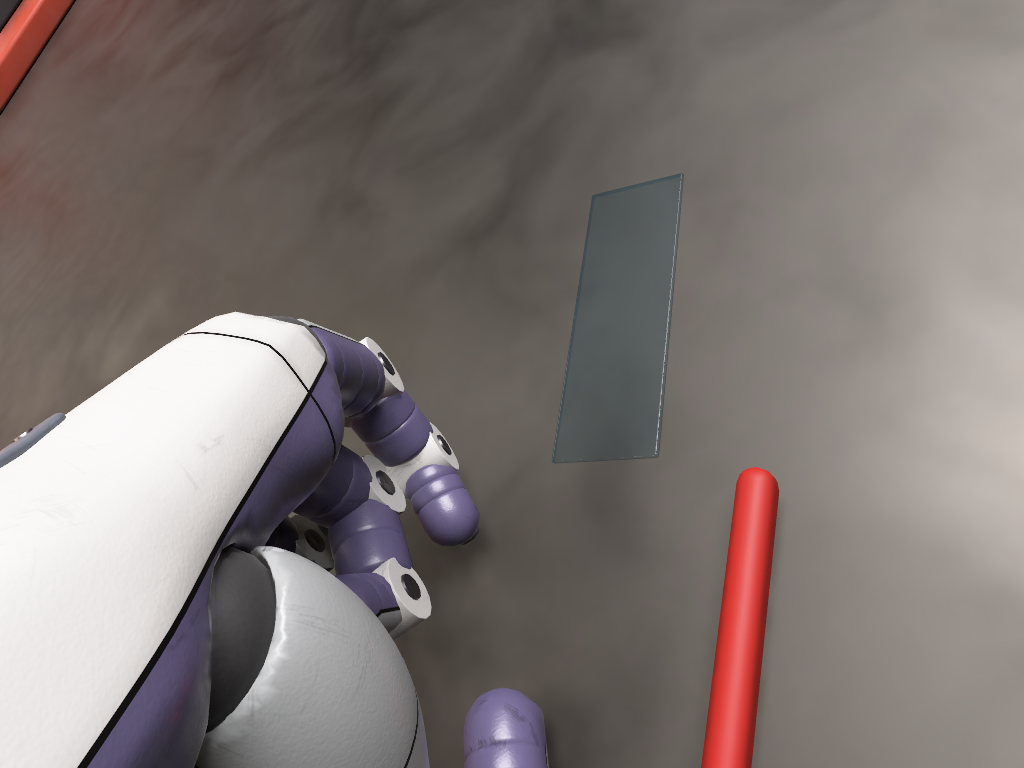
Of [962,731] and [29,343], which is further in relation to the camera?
[29,343]

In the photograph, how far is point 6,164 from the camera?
1.803 ft

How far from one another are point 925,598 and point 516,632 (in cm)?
8.5

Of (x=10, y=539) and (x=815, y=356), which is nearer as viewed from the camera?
(x=10, y=539)

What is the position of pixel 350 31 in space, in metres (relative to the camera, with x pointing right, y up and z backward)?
(-0.075, 0.164, -0.371)

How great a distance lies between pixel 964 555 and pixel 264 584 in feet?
0.40

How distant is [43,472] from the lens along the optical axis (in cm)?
8.7

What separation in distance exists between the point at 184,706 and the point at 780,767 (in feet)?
0.36

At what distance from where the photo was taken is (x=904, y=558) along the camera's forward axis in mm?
148

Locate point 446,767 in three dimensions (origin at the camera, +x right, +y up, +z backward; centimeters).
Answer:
(-1.4, -8.4, -17.5)

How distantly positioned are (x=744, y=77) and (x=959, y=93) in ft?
0.19

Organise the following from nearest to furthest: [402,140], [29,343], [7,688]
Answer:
[7,688], [402,140], [29,343]

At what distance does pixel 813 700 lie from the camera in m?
0.14

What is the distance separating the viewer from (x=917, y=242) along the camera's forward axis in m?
0.18

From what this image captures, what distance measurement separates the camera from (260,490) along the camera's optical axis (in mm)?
105

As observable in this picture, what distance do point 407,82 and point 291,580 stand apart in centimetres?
26.8

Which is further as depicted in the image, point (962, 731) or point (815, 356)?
point (815, 356)

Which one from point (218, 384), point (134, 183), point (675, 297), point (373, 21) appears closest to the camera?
point (218, 384)

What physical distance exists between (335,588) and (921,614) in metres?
0.10

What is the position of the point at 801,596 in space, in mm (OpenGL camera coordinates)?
(56, -41, -154)

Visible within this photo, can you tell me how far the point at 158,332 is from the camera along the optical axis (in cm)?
33.1

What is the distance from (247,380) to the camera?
0.376 ft

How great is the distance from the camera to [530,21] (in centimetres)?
29.7
